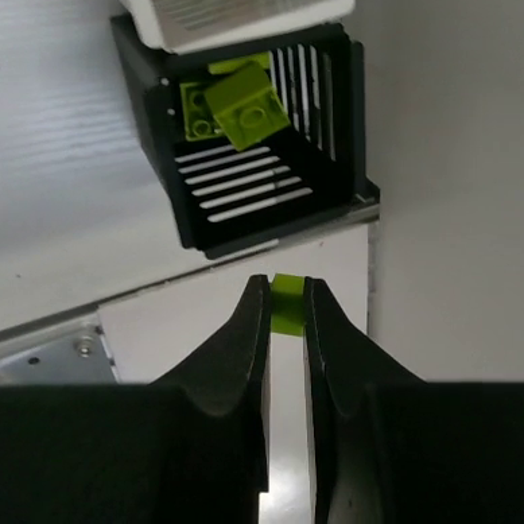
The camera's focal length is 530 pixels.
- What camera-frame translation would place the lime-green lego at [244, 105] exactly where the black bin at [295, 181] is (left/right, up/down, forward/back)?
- right by 25 mm; down by 36 mm; forward by 4 mm
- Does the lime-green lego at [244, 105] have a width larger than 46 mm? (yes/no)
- no
